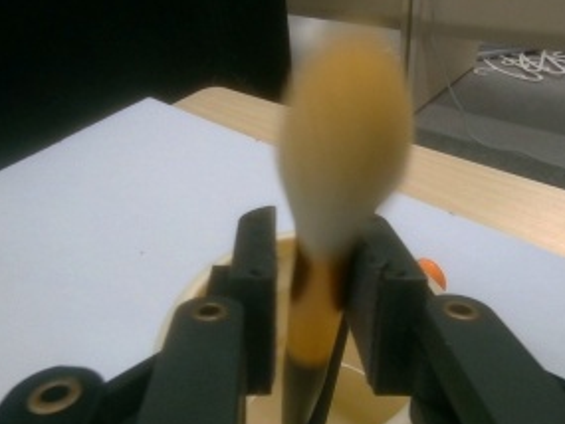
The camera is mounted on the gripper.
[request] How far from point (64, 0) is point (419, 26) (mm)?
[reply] About 1206 millimeters, straight-line.
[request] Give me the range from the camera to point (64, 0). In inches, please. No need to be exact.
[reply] Approximately 32 inches.
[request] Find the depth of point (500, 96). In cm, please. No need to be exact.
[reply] Roughly 180 centimeters.
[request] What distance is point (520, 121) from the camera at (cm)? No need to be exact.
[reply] Somewhere near 164 centimeters.
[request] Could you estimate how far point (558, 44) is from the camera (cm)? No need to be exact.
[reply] 131 centimeters or so.
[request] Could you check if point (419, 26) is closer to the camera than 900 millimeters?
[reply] no
